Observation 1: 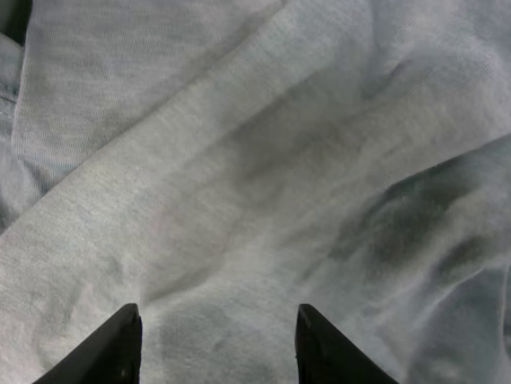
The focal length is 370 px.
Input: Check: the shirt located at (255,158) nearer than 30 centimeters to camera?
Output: yes
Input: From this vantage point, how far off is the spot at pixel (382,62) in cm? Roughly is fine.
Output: approximately 12 centimeters
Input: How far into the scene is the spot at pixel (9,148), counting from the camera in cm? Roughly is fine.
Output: approximately 11 centimeters
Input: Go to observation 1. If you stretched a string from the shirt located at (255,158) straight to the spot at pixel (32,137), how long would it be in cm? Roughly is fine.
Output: approximately 7 centimeters
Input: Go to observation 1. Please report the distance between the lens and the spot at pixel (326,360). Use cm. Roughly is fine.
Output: approximately 7 centimeters
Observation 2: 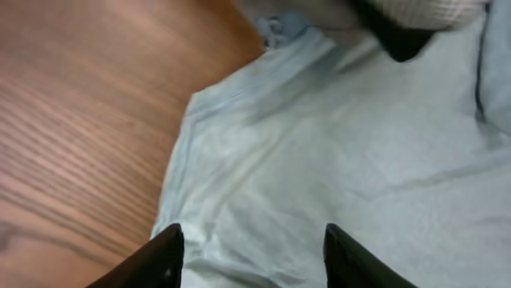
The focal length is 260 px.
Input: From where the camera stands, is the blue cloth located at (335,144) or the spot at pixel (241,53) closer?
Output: the spot at pixel (241,53)
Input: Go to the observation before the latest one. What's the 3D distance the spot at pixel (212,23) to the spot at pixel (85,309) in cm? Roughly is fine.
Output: approximately 11 centimeters
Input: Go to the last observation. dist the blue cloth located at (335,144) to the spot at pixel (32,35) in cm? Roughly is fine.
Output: approximately 24 centimeters
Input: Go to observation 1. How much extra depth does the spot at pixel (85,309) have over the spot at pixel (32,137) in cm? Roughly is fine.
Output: approximately 2 centimeters
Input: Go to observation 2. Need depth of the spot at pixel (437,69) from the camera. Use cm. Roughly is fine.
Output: approximately 22 centimeters
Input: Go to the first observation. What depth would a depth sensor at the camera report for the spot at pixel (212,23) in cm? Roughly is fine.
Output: approximately 11 centimeters
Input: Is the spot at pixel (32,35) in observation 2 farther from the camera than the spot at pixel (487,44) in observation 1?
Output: yes
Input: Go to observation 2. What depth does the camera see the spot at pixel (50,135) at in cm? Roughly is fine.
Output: approximately 19 centimeters
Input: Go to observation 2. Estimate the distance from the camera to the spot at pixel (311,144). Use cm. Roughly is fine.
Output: approximately 22 centimeters
